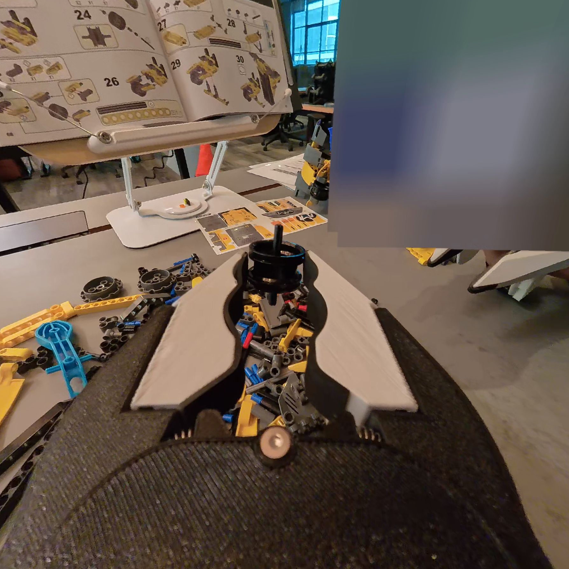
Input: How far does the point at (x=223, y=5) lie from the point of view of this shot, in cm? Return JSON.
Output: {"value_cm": 29.8}
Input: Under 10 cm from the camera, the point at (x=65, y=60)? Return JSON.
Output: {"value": false}
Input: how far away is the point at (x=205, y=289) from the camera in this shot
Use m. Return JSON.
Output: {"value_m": 0.102}
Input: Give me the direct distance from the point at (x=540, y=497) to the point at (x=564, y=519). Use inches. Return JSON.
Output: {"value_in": 0.4}
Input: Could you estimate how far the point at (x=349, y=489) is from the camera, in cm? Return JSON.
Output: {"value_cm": 4.6}
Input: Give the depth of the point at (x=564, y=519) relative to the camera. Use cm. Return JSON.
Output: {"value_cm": 14.1}
